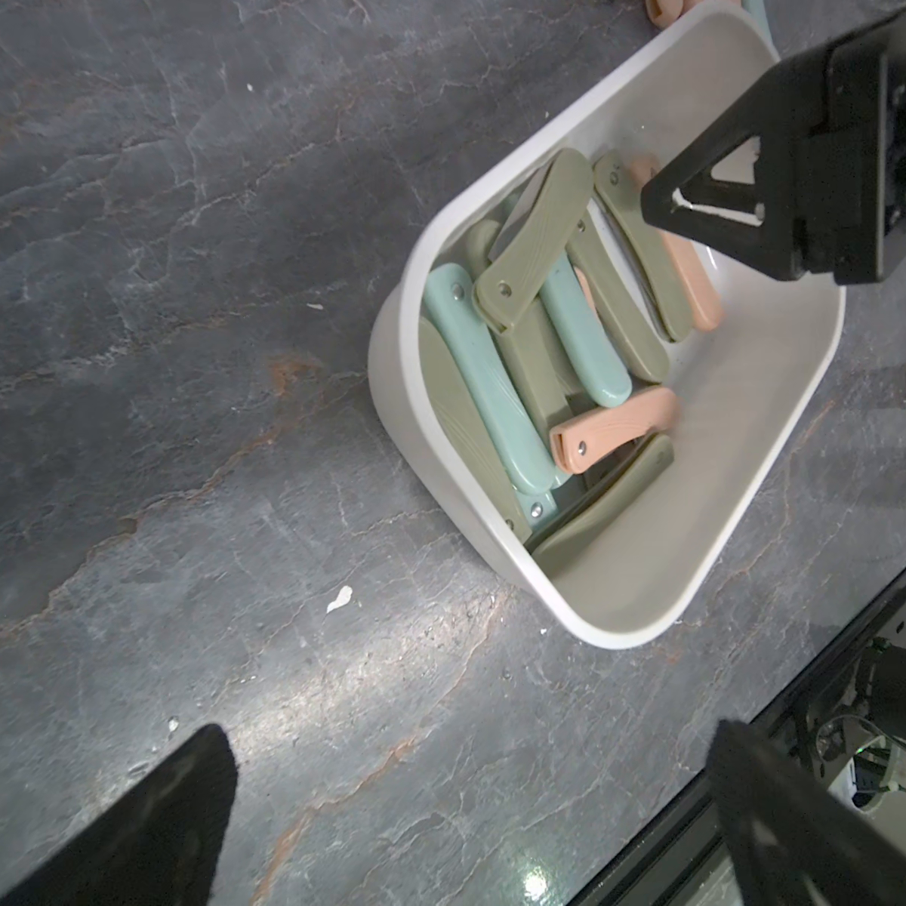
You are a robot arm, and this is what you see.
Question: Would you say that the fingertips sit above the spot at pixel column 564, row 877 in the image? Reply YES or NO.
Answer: YES.

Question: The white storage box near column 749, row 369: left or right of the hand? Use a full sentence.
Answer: The lateral correction needed for the white storage box near column 749, row 369 is to the right.

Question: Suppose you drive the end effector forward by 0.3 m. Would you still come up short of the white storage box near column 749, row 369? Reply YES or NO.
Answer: NO

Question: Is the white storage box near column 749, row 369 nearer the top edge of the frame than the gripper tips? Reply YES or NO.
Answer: YES.

